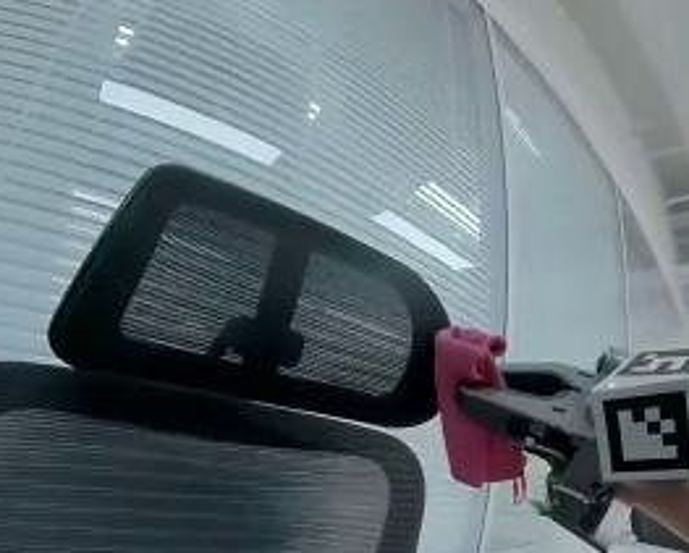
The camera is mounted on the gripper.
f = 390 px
Report the depth value at the spot at pixel x=457, y=182. (Unit: centimeters) Digits only.
89.9

Which is at a greater distance from the camera, the spot at pixel x=234, y=535 or the spot at pixel x=69, y=56?
spot at pixel x=69, y=56

which is nearer, the spot at pixel x=108, y=352 or the spot at pixel x=302, y=82
spot at pixel x=108, y=352

From where the camera stands, is the spot at pixel x=305, y=457 or the spot at pixel x=255, y=171 closer?
spot at pixel x=305, y=457

